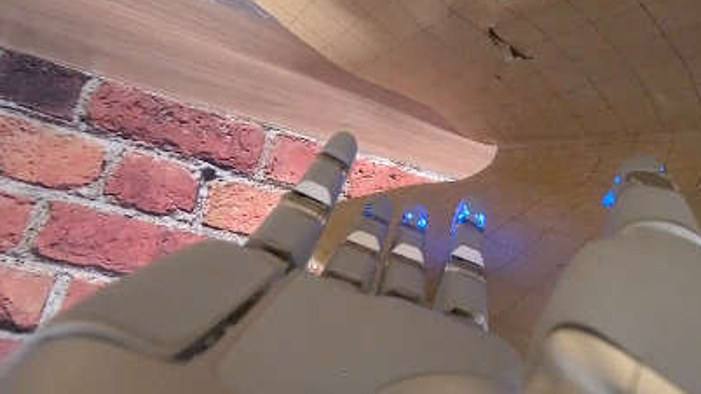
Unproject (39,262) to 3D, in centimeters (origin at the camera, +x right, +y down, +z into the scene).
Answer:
(-31.9, 6.5, 49.7)

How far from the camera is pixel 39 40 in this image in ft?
1.538

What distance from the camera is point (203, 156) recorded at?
52.4 centimetres

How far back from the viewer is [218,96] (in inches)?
18.51

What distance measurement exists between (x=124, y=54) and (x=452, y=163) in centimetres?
34.9

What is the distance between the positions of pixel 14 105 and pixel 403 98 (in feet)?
1.463

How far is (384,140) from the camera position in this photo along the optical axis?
456 millimetres

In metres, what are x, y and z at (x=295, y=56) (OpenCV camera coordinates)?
(-0.039, -0.102, 0.325)

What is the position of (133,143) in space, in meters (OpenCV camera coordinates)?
(-0.242, -0.057, 0.521)

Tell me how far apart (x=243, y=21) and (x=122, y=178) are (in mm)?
298

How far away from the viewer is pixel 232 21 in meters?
0.303

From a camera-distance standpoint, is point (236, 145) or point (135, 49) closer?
point (135, 49)

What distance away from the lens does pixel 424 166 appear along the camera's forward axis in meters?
0.516

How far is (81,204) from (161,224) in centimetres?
8.0

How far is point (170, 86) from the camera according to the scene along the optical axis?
19.32 inches

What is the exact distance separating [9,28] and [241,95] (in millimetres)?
213

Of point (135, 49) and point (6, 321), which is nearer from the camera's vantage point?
point (135, 49)

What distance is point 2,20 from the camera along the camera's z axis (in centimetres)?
43.9

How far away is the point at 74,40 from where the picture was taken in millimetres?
440

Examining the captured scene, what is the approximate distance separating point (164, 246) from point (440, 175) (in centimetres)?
34.2
